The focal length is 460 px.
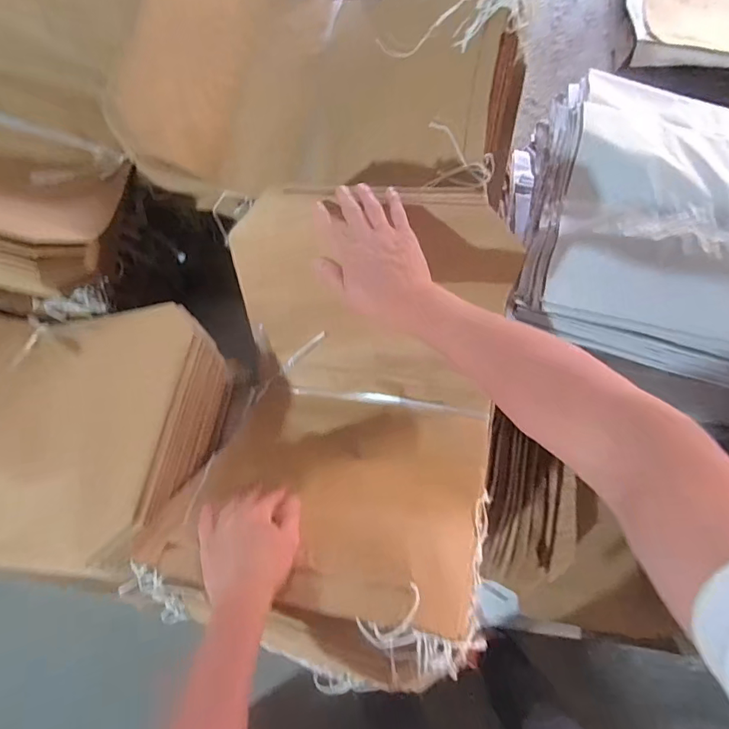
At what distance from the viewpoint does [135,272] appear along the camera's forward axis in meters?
0.932

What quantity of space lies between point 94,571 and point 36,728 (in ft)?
4.190

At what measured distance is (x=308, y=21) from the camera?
2.591 ft

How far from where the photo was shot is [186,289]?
123.2 cm

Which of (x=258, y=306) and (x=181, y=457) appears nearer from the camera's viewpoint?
(x=181, y=457)

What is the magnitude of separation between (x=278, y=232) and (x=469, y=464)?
0.382 meters

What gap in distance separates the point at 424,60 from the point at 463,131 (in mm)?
149

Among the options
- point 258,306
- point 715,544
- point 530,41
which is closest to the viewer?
point 715,544

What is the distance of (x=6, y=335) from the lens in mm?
751

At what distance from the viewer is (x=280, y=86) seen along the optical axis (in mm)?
785

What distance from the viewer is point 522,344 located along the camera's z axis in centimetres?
37.4

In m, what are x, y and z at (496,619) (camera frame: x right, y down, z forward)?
(0.321, 0.620, 1.120)

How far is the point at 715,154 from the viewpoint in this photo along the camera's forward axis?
2.668 ft

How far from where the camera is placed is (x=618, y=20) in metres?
1.762

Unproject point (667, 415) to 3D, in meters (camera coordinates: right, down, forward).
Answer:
(0.186, 0.031, 0.282)

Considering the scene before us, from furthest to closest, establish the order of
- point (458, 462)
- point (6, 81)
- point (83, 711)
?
point (83, 711) > point (6, 81) > point (458, 462)

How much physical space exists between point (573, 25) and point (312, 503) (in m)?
2.141

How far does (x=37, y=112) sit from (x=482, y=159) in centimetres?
77.5

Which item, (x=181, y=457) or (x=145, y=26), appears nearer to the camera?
(x=181, y=457)

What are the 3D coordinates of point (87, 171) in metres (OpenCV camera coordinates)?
(-0.487, -0.339, 0.808)

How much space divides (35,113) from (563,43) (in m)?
1.867

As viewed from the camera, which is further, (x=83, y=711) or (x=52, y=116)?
(x=83, y=711)

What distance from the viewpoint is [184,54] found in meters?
0.745
